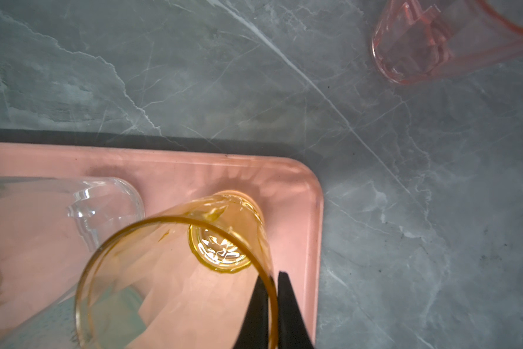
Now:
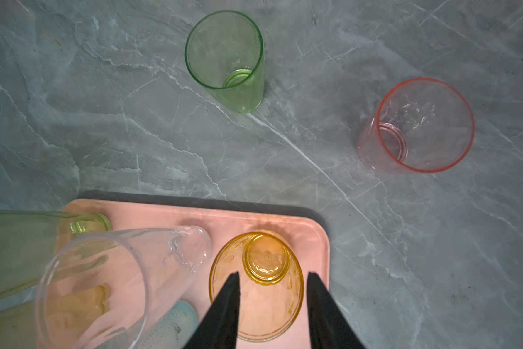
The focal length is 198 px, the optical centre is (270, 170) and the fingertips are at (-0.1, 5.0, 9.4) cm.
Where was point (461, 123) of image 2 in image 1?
out of view
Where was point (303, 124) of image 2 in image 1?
[285, 3]
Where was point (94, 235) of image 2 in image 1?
out of view
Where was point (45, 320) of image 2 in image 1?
out of view
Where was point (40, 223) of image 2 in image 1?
out of view
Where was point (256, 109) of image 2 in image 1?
out of view
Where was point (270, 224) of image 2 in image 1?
[233, 170]
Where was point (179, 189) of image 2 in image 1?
[81, 119]
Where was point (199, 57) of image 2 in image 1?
out of view
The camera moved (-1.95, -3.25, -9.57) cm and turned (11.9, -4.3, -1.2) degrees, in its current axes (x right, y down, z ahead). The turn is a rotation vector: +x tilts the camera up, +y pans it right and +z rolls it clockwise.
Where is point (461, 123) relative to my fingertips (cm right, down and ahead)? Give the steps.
Match in image 1: out of view, so can't triangulate
Depth by eye ≈ 18.4 cm
Right of the camera ≈ 17.7 cm
Down from the camera ≈ -4.1 cm
Offset = (right, down, depth) − fingertips = (17.7, -4.1, 18.4) − (-0.1, 5.0, 9.4) = (17.8, -9.1, 9.0) cm
Is that point where the fingertips would close? no
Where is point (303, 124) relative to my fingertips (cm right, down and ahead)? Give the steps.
Match in image 1: (285, 3)
Lens distortion: small
Corrected for the turn = (285, 3) rotated by (-11.9, 4.3, 1.2) degrees = (300, 63)
Parallax in y = 63 − 124 = -61 px
Pixels from centre = 63 − 170 = -107 px
Depth = (focal length × move down − pixels from centre × move ahead) ÷ parallax = (198 × (-3.25) − (-107) × (-9.57)) ÷ (-61) = (-643.5 − 1023.99) ÷ (-61) = -1667.49 ÷ (-61) = 27.3 cm
Right of the camera ≈ 4.5 cm
Down from the camera ≈ -5.8 cm
Offset = (right, down, depth) − fingertips = (4.5, -5.8, 27.3) − (-0.1, 5.0, 9.4) = (4.6, -10.8, 17.9) cm
Is that point where the fingertips would close? no
